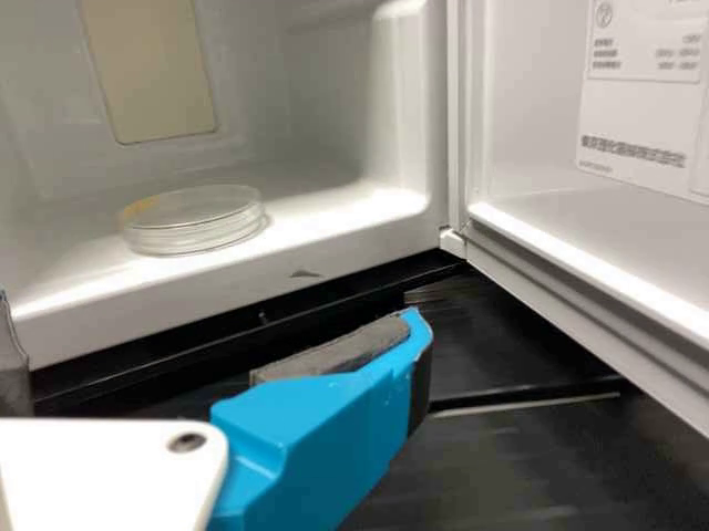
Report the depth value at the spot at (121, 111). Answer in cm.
52.4 centimetres.
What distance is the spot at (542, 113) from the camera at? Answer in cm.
26.0 centimetres.
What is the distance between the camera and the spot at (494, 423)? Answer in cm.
27.8 centimetres.
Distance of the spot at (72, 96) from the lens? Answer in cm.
49.8 centimetres.
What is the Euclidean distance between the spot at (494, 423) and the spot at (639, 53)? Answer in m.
0.193 metres.
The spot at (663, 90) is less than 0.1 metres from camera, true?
No.
